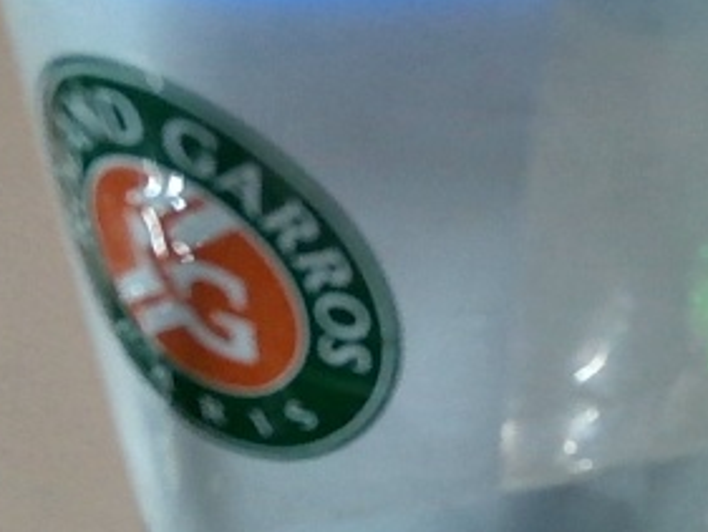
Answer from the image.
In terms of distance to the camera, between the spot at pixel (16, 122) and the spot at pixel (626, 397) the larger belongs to the spot at pixel (16, 122).
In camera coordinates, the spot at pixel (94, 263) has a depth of 8 centimeters.
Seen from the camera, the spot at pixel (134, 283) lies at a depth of 8 centimeters.
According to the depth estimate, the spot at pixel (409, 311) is 8 centimeters from the camera.
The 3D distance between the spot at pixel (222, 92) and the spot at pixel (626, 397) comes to 4 centimeters.
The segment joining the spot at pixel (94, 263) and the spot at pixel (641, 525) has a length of 5 centimeters.
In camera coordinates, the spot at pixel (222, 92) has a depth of 7 centimeters.
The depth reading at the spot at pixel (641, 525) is 8 centimeters.
